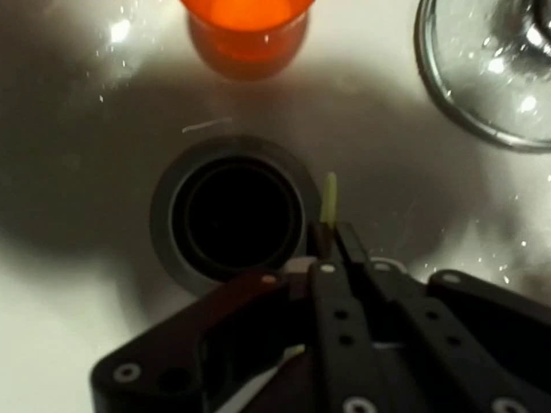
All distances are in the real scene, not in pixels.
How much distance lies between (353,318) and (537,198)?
0.748ft

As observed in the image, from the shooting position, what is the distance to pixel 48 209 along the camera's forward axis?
26.6 centimetres

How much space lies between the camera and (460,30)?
0.267m

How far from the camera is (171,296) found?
272mm

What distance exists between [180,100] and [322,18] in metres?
0.105

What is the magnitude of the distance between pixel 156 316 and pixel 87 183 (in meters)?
0.097

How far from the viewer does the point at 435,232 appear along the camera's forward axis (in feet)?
0.901

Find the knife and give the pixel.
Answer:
[329,198]

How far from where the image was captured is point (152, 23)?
26.7 centimetres

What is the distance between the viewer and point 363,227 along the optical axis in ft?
0.904

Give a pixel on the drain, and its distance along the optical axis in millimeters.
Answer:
(239, 214), 277 millimeters

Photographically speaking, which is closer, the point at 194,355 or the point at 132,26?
the point at 194,355

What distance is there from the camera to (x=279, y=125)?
0.273 metres

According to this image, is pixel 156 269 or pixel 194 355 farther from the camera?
pixel 156 269

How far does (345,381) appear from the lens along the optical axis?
0.075 m

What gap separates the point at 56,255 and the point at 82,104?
10.0 centimetres

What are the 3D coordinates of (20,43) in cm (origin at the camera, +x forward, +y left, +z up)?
(26.3, 16.3, 10.5)

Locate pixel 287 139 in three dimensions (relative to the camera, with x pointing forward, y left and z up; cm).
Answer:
(27.4, -0.7, 4.3)
